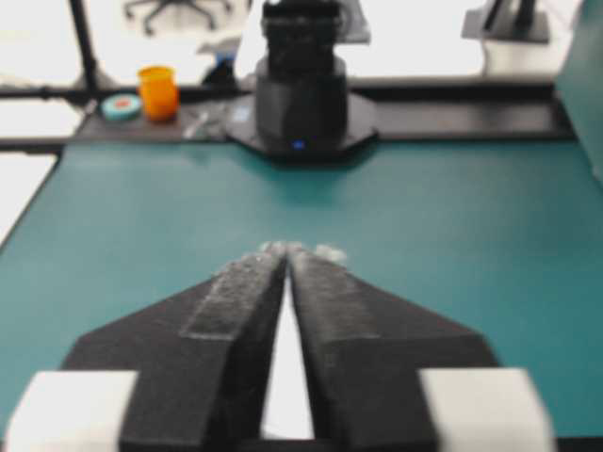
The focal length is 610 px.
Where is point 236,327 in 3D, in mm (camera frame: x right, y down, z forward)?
(-10, 14, 96)

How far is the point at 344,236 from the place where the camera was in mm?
624

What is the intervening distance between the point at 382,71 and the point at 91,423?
0.86 m

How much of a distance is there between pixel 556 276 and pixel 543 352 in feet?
0.34

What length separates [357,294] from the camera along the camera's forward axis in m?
0.11

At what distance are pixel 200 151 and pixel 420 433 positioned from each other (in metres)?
0.72

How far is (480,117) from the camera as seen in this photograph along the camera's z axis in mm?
812

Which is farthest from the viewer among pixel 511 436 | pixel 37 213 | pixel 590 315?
pixel 37 213

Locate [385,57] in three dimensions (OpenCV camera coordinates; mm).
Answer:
(133, -267, 923)

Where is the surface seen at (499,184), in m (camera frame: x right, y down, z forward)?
(0.232, -0.058, 0.702)

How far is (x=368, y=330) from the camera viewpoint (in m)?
0.09

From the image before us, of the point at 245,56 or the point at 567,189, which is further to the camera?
the point at 245,56

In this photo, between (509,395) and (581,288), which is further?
(581,288)

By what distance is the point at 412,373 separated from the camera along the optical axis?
0.254ft

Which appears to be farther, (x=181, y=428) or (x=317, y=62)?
(x=317, y=62)

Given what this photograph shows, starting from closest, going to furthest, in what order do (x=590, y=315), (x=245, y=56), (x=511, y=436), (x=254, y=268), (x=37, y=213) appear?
(x=511, y=436), (x=254, y=268), (x=590, y=315), (x=37, y=213), (x=245, y=56)

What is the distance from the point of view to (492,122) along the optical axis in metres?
0.80

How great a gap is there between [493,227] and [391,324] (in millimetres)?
574

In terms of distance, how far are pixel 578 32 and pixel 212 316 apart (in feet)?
2.55

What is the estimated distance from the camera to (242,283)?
11.9cm

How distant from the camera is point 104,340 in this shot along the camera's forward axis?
8.6cm

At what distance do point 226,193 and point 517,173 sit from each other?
34.2 cm

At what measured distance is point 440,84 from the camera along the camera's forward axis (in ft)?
2.80
